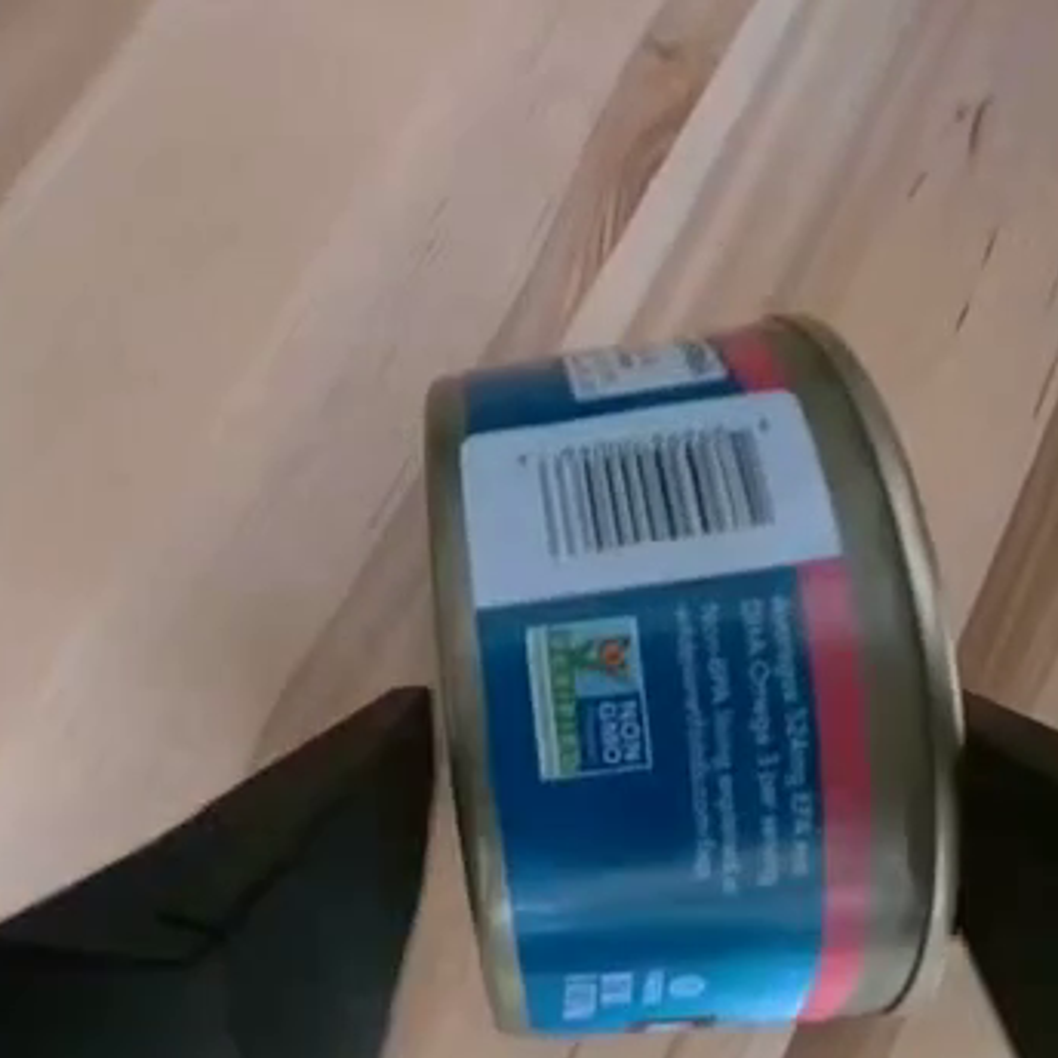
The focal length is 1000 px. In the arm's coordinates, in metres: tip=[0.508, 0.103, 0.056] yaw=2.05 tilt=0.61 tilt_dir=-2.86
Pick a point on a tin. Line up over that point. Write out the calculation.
Tin: at (702, 721)
Going straight down, the gripper lands at: (691, 722)
Gap right in the picture ≈ -0.005 m
Gap up in the picture ≈ -0.002 m
Picture right, in the arm's axes = (cos(yaw), sin(yaw)) = (cos(2.05), sin(2.05)) = (-0.461, 0.887)
Picture up, in the arm's axes = (-sin(yaw), cos(yaw)) = (-0.887, -0.461)
Move = gap right × picture right + gap up × picture up = -0.005 × (-0.461, 0.887) + (-0.002) × (-0.887, -0.461) = (0.004, -0.004) m
Target = tip + move = (0.508, 0.103) + (0.004, -0.004) = (0.512, 0.099) m
Length of the move = √(0.004² + (-0.004)²) = 0.006 m
Lined up to begin with (within 0.02 m)? 0.006 < 0.02, so yes
